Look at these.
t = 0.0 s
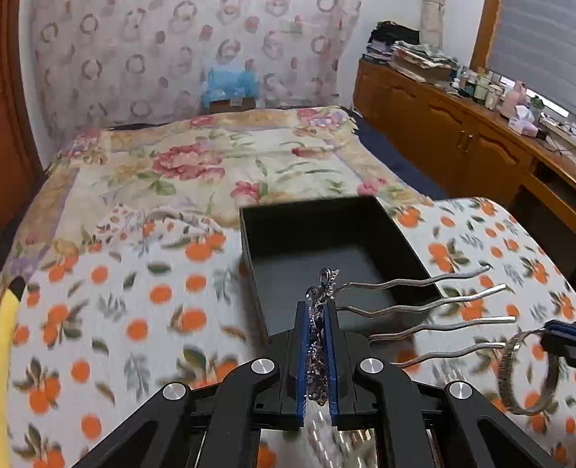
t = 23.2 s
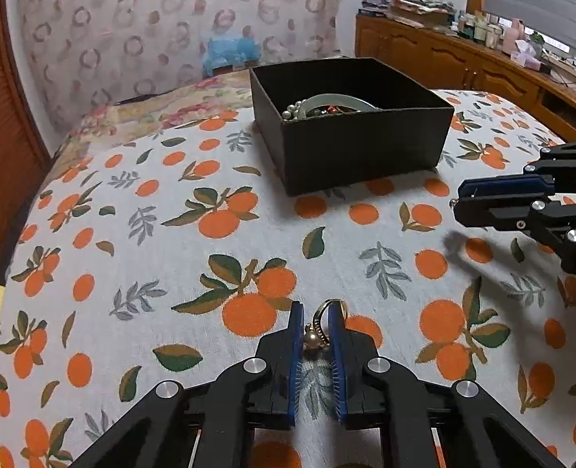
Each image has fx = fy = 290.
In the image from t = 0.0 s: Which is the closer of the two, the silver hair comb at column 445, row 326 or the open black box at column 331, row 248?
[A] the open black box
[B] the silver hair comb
[B]
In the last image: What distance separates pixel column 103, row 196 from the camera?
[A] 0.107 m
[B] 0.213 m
[B]
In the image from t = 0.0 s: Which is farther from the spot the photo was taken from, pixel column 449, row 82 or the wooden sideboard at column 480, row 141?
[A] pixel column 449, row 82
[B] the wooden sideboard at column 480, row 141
[A]
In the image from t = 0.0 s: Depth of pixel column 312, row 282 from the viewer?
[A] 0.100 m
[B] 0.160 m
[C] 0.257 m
[C]
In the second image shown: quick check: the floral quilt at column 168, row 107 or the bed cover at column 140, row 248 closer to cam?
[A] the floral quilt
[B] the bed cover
[B]
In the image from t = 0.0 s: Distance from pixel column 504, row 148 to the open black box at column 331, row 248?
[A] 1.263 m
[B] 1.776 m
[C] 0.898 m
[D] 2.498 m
[A]
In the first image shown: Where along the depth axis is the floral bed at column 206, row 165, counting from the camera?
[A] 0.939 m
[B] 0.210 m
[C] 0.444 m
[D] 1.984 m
[A]
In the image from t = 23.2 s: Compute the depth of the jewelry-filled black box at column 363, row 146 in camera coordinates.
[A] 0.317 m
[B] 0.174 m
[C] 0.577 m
[B]
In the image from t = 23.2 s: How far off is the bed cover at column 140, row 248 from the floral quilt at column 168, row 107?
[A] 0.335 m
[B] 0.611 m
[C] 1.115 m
[C]
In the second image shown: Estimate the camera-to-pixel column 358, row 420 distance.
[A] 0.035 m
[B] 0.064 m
[B]
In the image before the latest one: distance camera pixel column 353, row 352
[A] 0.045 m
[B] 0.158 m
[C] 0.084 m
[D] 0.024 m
[C]
